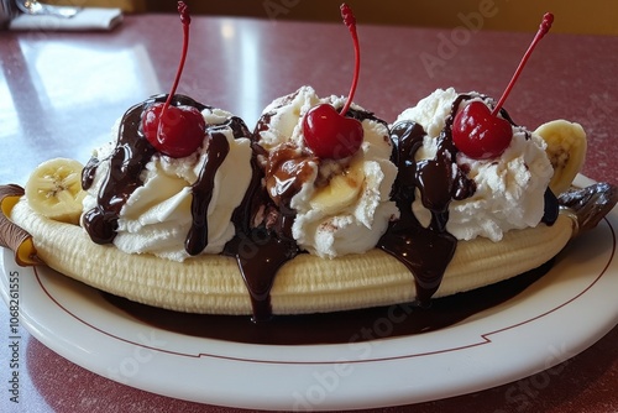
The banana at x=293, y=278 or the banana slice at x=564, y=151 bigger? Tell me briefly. The banana is the bigger object.
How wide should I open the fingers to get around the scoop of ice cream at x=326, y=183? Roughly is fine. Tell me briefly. Around 62 millimetres across.
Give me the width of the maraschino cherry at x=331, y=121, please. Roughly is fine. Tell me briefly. Around 18 millimetres across.
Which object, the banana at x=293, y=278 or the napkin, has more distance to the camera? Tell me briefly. The napkin.
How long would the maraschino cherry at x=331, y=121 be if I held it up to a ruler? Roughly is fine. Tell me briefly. I'd put the maraschino cherry at x=331, y=121 at 52 millimetres.
